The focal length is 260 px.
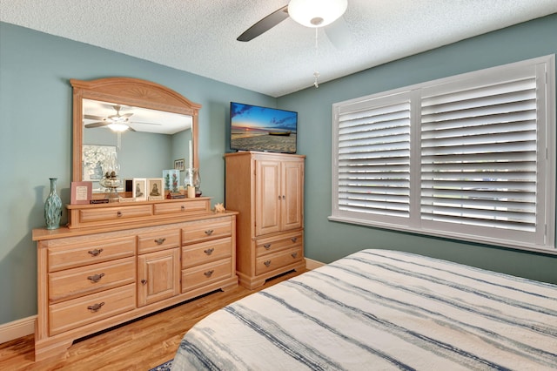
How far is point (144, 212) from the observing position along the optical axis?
99.5 inches

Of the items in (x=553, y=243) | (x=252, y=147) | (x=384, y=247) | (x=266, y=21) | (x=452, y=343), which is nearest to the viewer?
(x=452, y=343)

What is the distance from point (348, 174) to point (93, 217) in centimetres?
268

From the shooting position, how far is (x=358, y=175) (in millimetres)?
3066

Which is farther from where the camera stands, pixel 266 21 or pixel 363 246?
pixel 363 246

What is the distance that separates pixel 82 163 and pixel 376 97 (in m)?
3.05

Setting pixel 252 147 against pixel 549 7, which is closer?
pixel 549 7

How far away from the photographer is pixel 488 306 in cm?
127

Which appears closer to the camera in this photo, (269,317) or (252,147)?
(269,317)

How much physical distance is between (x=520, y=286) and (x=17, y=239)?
3.61 m

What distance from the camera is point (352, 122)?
10.2ft

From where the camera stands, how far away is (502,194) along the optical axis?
2.11m

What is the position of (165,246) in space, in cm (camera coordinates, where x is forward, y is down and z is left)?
(246, 58, 108)

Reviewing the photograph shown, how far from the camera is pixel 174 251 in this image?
8.26 feet

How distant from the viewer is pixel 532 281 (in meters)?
1.57

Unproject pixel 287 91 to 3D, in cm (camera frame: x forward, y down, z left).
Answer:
(377, -138, -13)

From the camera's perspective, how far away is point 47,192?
221cm

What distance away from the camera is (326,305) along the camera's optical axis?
50.1 inches

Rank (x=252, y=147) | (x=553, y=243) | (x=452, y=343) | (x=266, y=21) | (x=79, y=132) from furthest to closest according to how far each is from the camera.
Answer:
(x=252, y=147) → (x=79, y=132) → (x=553, y=243) → (x=266, y=21) → (x=452, y=343)

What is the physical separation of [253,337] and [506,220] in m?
2.28

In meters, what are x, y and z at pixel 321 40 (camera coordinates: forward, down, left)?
(2.31, -1.31, -0.39)

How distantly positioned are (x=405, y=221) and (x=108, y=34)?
10.8ft

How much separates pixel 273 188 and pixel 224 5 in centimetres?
196
